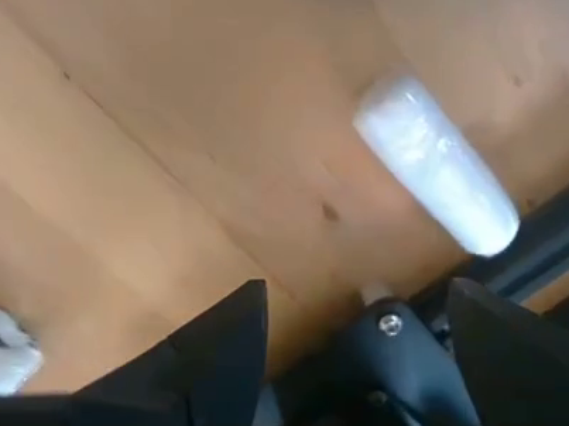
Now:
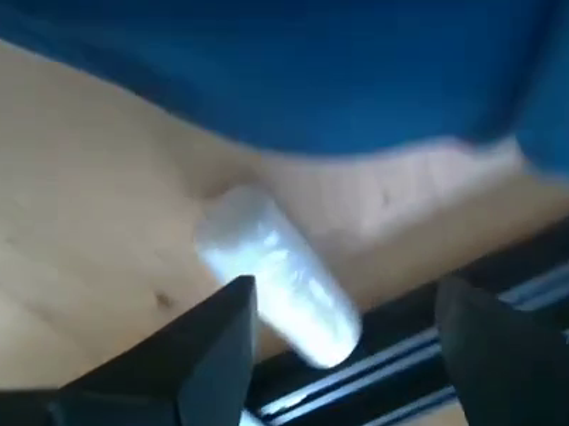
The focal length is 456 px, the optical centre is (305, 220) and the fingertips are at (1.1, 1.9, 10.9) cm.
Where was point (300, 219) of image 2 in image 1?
[443, 104]
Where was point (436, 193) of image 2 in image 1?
[563, 70]
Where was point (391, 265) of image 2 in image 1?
[534, 157]
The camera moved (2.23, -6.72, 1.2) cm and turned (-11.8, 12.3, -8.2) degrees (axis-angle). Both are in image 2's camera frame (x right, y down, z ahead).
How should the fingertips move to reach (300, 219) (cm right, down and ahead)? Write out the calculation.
Same point in image 1: (443, 104)
Lens distortion: small
Corrected for the turn = (443, 104) rotated by (11.8, -12.3, 8.2) degrees = (369, 20)
Disparity in y = 20 - 219 = -199 px
Pixels from centre = 20 - 220 = -200 px
Depth = (focal length · move down - pixels from centre · move ahead) / disparity = (456 · (-6.72) - (-200) · 1.2) / (-199) = (-3064.32 - (-240)) / (-199) = -2824.32 / (-199) = 14.2 cm
Right of the camera = (x - centre x) · depth / focal length = (300 - 305) · 14.2 / 456 = -0.2 cm
Down from the camera = (y - centre y) · depth / focal length = (219 - 220) · 14.2 / 456 = 0.0 cm
From the fingertips = (right, down, depth) - fingertips = (-0.2, 0.0, 14.2) - (1.1, 1.9, 10.9) = (-1.3, -1.9, 3.3) cm
Between the fingers? no
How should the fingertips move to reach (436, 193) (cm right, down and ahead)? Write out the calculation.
Same point in image 1: (563, 70)
Lens distortion: small
Corrected for the turn = (563, 70) rotated by (11.8, -12.3, 8.2) degrees = (485, 11)
Disparity in y = 11 - 193 = -182 px
Pixels from centre = 11 - 220 = -209 px
Depth = (focal length · move down - pixels from centre · move ahead) / disparity = (456 · (-6.72) - (-209) · 1.2) / (-182) = (-3064.32 - (-250.8)) / (-182) = -2813.52 / (-182) = 15.5 cm
Right of the camera = (x - centre x) · depth / focal length = (436 - 305) · 15.5 / 456 = 4.5 cm
Down from the camera = (y - centre y) · depth / focal length = (193 - 220) · 15.5 / 456 = -0.9 cm
From the fingertips = (right, down, depth) - fingertips = (4.5, -0.9, 15.5) - (1.1, 1.9, 10.9) = (3.4, -2.8, 4.6) cm
Between the fingers? no
